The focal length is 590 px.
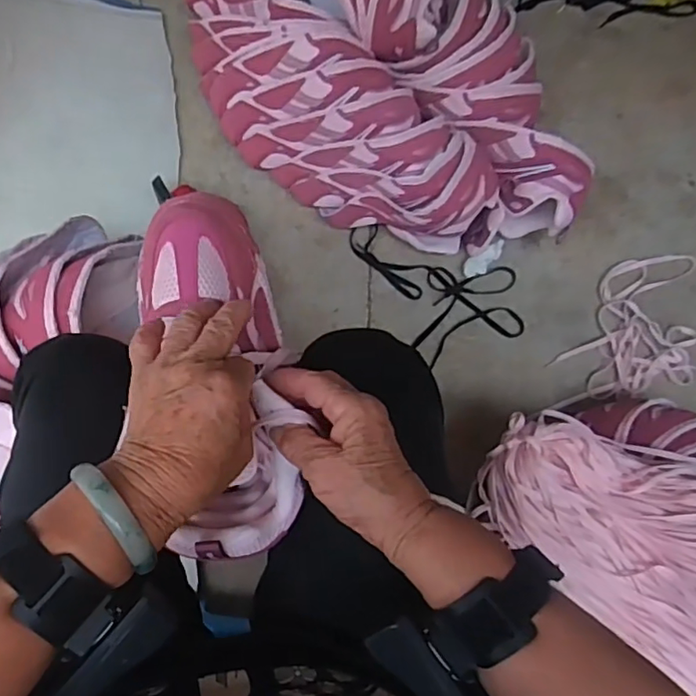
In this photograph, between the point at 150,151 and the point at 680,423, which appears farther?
the point at 150,151

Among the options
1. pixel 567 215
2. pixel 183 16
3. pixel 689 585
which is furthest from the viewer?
pixel 183 16

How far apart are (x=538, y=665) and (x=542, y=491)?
0.39 metres

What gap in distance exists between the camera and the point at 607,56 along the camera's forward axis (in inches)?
39.96

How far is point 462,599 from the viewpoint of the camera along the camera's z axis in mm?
301

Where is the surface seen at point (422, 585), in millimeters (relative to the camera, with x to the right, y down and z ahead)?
(40, 129, 308)

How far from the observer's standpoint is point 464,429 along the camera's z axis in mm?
885

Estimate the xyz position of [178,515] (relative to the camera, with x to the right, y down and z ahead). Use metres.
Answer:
(-0.089, 0.089, 0.291)

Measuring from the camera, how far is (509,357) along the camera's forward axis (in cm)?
90.6

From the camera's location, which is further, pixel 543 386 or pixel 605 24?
pixel 605 24

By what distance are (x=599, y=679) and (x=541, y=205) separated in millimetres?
690

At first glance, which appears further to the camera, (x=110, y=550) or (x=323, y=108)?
(x=323, y=108)

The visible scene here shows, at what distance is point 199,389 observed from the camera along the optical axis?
301 mm

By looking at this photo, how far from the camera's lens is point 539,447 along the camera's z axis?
678mm

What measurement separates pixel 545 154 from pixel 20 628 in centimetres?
78.8

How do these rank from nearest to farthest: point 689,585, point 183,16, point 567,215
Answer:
point 689,585
point 567,215
point 183,16

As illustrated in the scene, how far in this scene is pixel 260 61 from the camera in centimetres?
83.1

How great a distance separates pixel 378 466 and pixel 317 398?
57 mm

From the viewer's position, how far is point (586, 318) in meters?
0.93

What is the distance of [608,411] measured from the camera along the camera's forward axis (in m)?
0.80

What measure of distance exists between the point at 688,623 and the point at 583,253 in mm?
524

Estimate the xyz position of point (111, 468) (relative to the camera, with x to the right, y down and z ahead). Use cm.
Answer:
(-12.2, 6.3, 28.5)

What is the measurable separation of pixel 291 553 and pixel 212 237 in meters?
0.24
